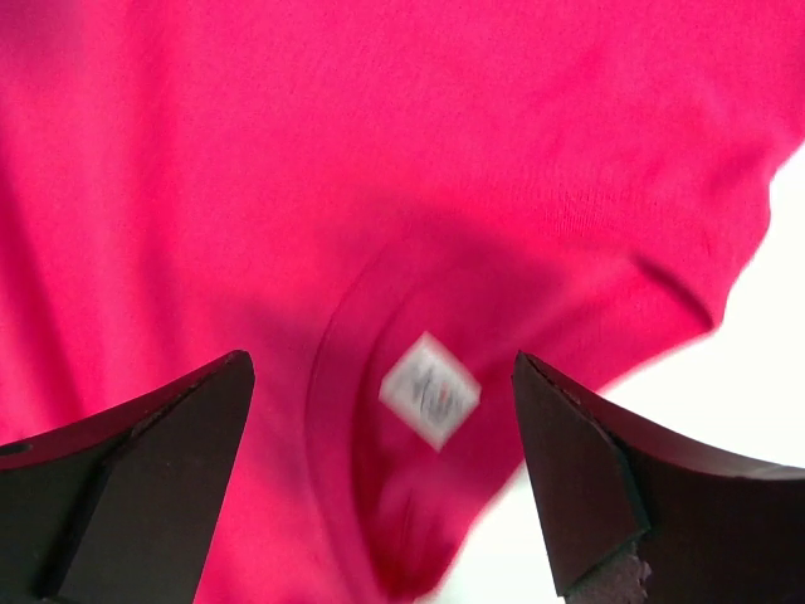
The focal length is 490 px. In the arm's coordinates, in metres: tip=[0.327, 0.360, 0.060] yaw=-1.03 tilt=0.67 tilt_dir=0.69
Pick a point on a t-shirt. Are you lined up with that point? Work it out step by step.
T-shirt: at (315, 185)
Going straight down, the gripper lands at: (397, 331)
Offset right in the image ≈ -0.030 m
Offset up in the image ≈ 0.053 m
Image right, in the arm's axes = (cos(yaw), sin(yaw)) = (cos(-1.03), sin(-1.03)) = (0.515, -0.857)
Image up, in the arm's axes = (-sin(yaw), cos(yaw)) = (0.857, 0.515)
Move = offset right * image right + offset up * image up = -0.030 * (0.515, -0.857) + 0.053 * (0.857, 0.515) = (0.030, 0.053) m
New position = tip + move = (0.327, 0.360) + (0.030, 0.053) = (0.357, 0.413) m
Distance to move = sqrt(0.030^2 + 0.053^2) = 0.061 m
Lined up (within 0.02 m)? 0.061 >= 0.02, so no
